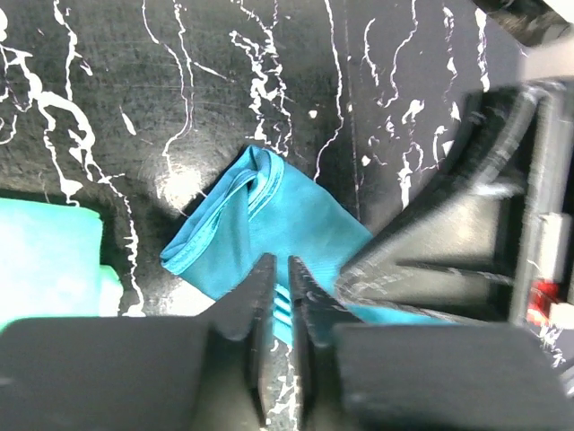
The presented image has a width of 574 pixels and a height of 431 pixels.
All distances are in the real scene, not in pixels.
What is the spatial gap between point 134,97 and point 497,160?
0.530 ft

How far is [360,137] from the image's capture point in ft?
0.745

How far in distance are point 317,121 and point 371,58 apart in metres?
0.057

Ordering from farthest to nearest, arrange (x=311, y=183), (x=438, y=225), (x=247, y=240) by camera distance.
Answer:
(x=311, y=183), (x=247, y=240), (x=438, y=225)

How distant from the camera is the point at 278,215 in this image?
0.198m

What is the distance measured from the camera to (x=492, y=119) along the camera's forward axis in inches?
5.59

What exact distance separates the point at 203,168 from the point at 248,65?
61mm

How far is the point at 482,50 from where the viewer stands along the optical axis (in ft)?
0.875

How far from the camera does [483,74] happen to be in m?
0.270

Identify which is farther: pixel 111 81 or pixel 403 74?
pixel 403 74

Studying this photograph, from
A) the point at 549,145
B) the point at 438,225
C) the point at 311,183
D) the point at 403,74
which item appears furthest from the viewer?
the point at 403,74

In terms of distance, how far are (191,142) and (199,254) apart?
5.9 centimetres

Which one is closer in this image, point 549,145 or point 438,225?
point 549,145

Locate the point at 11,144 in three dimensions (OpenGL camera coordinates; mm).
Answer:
(-118, 32, -148)

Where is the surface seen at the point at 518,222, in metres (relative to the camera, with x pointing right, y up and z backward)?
(0.092, -0.001, -0.139)

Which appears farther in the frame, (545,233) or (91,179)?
(91,179)

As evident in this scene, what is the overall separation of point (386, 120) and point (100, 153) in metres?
0.173

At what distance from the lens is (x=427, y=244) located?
15.7cm

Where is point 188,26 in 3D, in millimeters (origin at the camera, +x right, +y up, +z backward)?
(-50, 96, -173)

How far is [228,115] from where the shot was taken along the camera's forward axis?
0.614 feet

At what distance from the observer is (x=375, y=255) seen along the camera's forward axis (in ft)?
0.543

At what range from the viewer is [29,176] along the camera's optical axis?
0.152 metres

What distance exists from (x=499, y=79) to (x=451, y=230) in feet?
0.652
